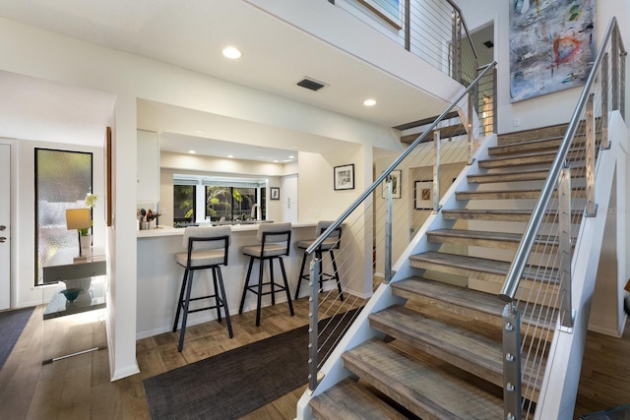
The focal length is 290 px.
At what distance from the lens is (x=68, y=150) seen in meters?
3.93

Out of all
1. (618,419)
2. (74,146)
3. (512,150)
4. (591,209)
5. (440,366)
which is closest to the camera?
(618,419)

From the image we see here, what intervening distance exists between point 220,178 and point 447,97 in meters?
5.46

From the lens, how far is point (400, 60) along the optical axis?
2.69 meters

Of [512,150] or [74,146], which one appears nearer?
[512,150]

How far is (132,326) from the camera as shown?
220 centimetres

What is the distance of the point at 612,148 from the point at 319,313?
3.08 m

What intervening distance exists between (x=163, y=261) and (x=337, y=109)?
8.42 feet

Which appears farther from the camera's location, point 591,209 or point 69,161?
point 69,161

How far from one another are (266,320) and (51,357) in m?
1.85

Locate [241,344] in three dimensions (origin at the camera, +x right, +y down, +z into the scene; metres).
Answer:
(-0.68, 1.25, 2.65)

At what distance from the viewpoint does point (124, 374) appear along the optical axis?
216 centimetres

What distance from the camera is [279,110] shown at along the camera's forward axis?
3.03 meters

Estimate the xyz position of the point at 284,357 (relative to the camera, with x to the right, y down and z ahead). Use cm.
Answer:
(-26, 126, 244)

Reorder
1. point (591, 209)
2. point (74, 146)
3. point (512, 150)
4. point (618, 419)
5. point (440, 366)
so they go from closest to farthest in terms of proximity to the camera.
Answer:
point (618, 419) → point (591, 209) → point (440, 366) → point (512, 150) → point (74, 146)

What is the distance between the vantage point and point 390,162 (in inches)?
210

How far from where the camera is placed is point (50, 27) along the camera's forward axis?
1855mm

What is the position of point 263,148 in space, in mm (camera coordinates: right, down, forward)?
(-936, -1123, 5203)

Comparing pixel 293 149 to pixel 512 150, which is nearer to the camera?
pixel 512 150

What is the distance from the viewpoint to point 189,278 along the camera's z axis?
262cm

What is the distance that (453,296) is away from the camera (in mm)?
1842

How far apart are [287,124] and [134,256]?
6.27 feet

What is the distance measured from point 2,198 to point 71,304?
1.88 metres
